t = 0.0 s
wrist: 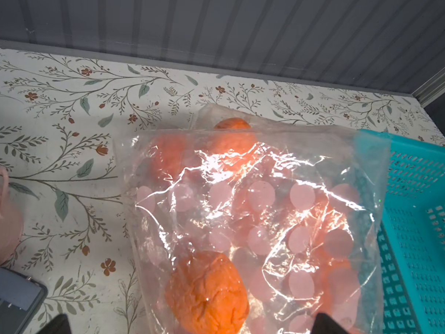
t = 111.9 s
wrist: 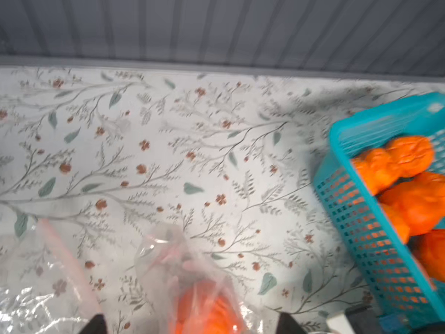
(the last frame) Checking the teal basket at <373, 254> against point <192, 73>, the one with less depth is the teal basket at <373, 254>.
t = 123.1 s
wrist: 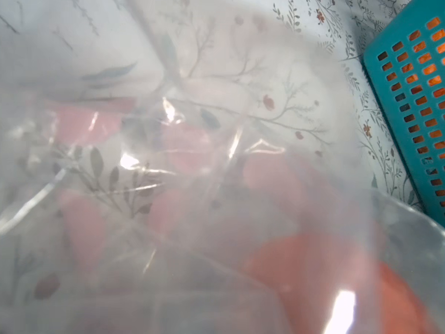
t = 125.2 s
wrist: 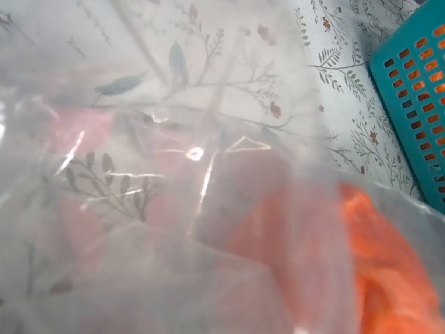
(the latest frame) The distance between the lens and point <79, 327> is 73 millimetres.
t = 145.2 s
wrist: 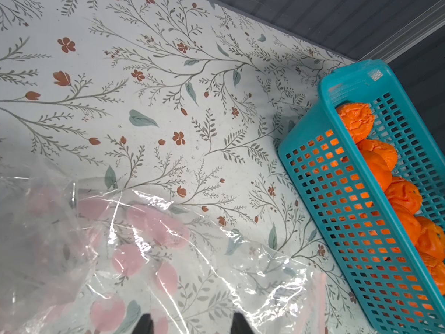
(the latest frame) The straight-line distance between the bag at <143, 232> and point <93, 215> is 46 millimetres.
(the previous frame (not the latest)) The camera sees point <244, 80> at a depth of 165 millimetres.
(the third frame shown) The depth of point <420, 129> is 269 millimetres.
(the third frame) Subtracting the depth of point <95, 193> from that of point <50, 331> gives -20 millimetres.
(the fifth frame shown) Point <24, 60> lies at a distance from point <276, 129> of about 324 millimetres.
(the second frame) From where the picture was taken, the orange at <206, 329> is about 244 millimetres away.
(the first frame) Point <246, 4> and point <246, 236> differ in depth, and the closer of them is point <246, 236>.
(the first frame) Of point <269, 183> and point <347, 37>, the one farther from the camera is point <347, 37>.
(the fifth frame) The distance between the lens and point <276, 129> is 400 millimetres.
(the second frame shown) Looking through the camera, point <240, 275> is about 333 millimetres away.
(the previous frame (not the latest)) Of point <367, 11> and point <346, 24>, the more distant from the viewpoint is point <367, 11>.
